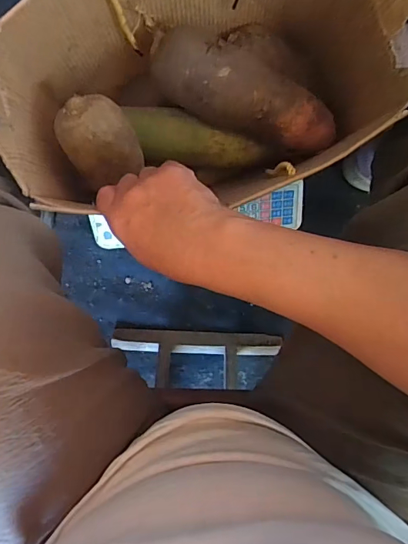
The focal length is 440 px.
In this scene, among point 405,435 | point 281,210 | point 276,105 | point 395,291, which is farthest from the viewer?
point 281,210

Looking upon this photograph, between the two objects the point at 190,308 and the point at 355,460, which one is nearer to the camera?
the point at 355,460

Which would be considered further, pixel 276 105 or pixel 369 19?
pixel 276 105

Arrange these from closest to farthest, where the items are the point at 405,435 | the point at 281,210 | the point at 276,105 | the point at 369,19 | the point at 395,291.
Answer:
the point at 395,291 < the point at 405,435 < the point at 369,19 < the point at 276,105 < the point at 281,210

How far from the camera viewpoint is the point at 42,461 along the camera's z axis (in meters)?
0.325

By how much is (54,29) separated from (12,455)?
360mm

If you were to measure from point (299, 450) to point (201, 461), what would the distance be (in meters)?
0.081

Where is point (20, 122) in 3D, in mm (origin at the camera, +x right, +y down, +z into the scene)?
(-171, -139, 397)

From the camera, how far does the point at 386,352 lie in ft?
0.848

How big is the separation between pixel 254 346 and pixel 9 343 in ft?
1.575

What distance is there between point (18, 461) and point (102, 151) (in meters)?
0.265

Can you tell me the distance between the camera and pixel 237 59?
0.430 m

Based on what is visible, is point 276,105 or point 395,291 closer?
point 395,291

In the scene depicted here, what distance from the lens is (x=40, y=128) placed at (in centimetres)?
44.6

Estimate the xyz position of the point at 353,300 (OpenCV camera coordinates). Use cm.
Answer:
(8.8, 1.6, 26.4)

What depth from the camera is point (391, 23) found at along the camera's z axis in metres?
0.370

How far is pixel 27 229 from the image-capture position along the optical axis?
0.345 m

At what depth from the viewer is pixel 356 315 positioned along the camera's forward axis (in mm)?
264

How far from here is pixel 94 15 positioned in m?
0.411

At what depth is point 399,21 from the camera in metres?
0.363

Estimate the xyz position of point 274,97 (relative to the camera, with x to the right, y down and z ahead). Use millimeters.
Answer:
(73, -181, 444)

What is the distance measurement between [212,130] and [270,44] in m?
0.117

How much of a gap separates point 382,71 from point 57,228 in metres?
0.521
